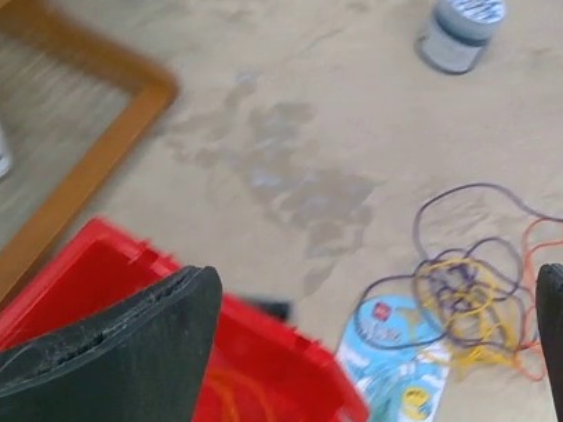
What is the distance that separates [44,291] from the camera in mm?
304

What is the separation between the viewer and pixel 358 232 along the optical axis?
0.459m

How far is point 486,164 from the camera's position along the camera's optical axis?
0.518m

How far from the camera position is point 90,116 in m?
0.465

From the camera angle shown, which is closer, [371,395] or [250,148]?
[371,395]

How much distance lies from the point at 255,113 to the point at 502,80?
268 millimetres

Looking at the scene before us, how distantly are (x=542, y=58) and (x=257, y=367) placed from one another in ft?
1.558

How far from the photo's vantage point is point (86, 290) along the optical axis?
336 millimetres

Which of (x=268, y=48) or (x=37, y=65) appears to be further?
(x=268, y=48)

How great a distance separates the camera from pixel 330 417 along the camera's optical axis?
1.079 feet

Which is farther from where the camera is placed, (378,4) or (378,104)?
(378,4)

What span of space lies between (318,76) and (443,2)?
0.450ft

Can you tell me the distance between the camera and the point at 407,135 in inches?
20.35

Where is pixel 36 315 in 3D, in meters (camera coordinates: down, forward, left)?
(0.048, 0.307, 0.111)

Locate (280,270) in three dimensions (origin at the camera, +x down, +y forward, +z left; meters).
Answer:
(0.042, 0.432, -0.002)

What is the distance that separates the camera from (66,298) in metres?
0.325

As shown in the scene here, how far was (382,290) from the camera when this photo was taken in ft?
1.437

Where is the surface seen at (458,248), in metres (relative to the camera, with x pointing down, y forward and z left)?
(0.031, 0.467, -0.144)

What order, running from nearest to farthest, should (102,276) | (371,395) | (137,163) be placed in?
(102,276)
(371,395)
(137,163)

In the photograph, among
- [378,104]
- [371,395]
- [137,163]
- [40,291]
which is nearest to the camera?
[40,291]

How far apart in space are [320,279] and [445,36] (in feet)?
0.873

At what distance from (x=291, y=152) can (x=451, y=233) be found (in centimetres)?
14.6

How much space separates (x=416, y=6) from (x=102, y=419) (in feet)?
1.950
